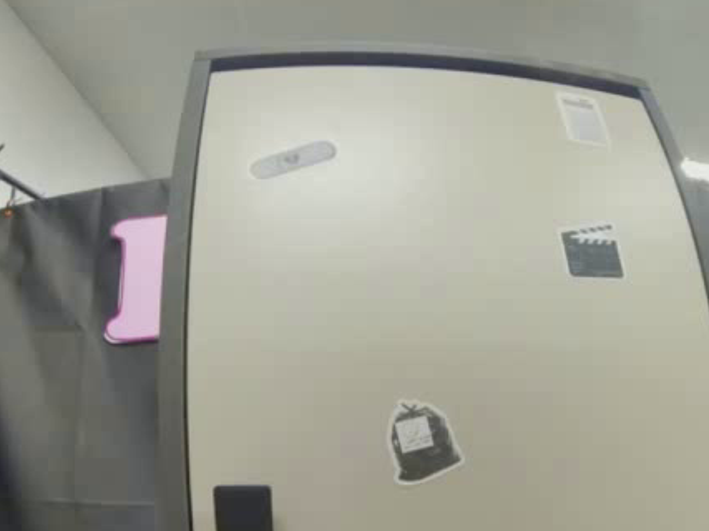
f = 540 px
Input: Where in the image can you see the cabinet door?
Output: (x=449, y=458)
